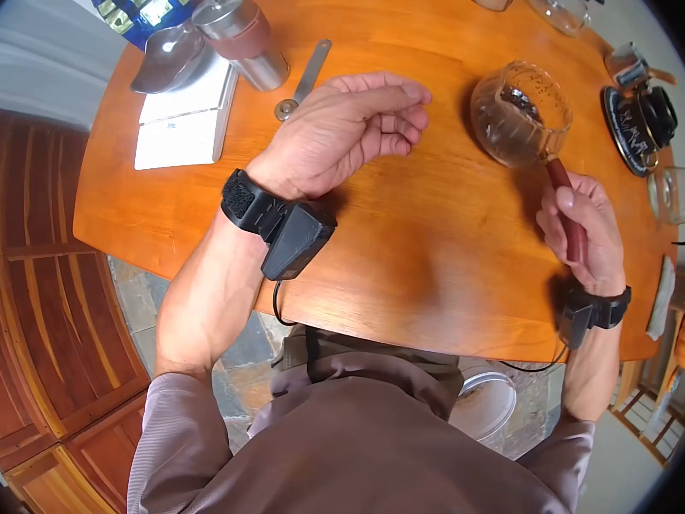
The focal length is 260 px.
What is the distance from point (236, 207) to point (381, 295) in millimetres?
148

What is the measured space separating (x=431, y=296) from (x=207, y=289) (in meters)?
0.20

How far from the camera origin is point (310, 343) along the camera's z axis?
452 millimetres

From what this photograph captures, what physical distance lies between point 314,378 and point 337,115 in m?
0.38

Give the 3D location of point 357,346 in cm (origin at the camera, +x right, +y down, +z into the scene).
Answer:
(2.6, 14.3, 40.5)

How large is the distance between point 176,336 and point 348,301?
16.7 cm

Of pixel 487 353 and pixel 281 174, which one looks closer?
pixel 281 174

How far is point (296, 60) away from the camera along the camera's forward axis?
22.6cm

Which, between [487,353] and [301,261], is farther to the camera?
[487,353]

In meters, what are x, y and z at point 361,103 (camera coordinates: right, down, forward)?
(0.014, -0.102, 0.154)

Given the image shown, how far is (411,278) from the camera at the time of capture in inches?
9.34

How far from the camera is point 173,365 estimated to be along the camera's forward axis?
0.671 ft

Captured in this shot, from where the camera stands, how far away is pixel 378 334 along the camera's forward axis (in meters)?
0.25

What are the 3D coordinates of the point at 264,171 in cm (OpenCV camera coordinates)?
(-5.5, -6.1, 17.6)

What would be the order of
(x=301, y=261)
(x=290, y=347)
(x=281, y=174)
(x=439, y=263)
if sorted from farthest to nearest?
(x=290, y=347)
(x=439, y=263)
(x=301, y=261)
(x=281, y=174)

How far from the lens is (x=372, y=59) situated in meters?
0.22

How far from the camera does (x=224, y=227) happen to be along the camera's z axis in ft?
0.62

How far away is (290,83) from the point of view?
0.23 metres

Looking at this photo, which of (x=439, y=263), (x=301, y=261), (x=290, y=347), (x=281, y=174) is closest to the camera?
(x=281, y=174)

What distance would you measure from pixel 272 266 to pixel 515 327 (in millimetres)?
248

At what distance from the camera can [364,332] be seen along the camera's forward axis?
0.812 ft

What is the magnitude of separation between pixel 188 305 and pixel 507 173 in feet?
1.07
